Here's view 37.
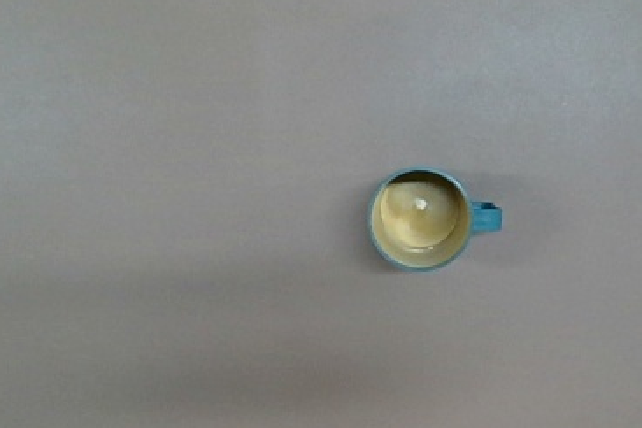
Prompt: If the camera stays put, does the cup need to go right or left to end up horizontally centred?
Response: left

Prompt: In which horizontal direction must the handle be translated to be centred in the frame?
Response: left

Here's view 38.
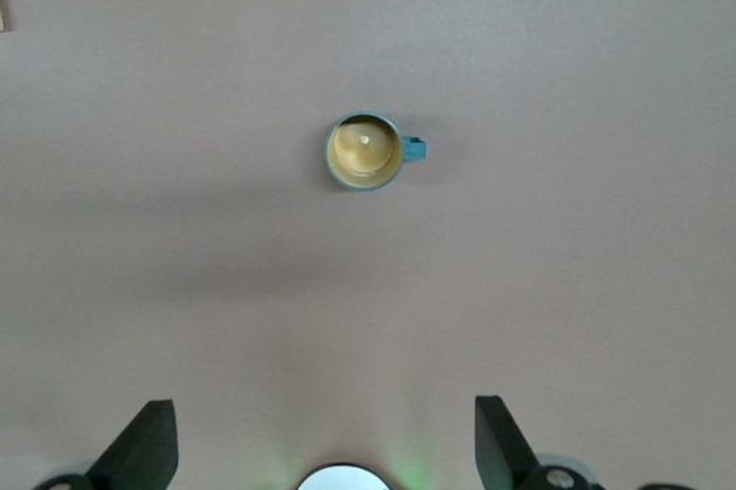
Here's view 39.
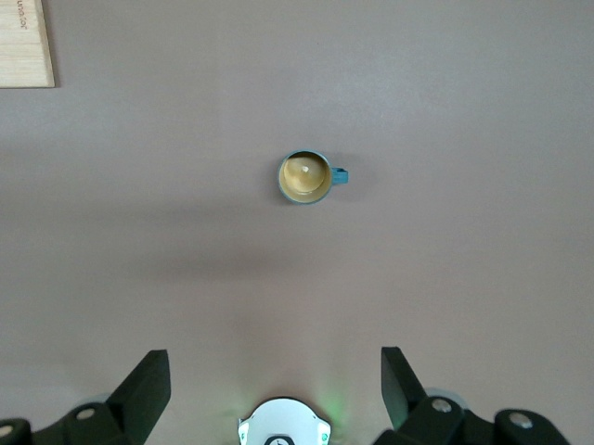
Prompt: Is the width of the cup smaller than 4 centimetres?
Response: no

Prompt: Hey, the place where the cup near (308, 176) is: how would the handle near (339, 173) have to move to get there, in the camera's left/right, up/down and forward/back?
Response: 5.0 centimetres to the left; 0.1 centimetres down; 2.5 centimetres forward

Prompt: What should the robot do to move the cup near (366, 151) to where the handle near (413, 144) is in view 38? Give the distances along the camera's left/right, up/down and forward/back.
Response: 5.4 centimetres to the right; 0.4 centimetres up; 2.7 centimetres back

